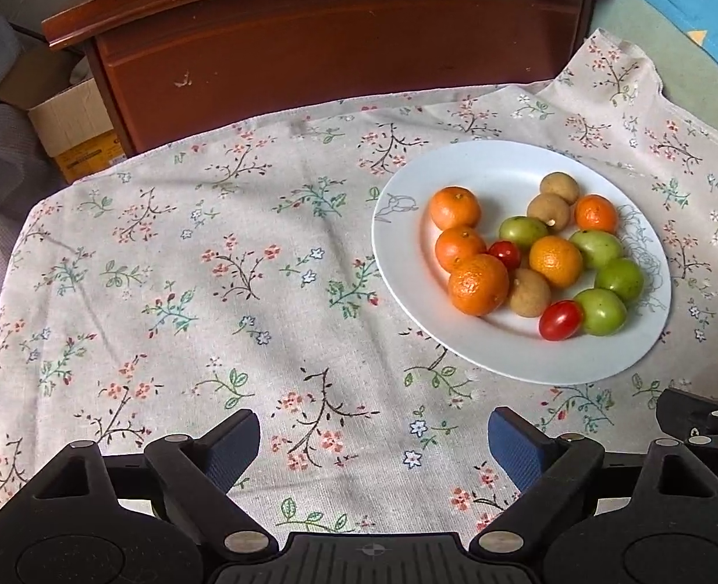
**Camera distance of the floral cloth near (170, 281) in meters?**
I'd estimate 0.267 m.

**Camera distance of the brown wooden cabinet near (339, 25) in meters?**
I'd estimate 0.298 m.

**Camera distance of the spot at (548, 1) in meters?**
I'd estimate 0.304 m.

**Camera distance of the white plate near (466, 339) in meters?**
I'd estimate 0.219 m.

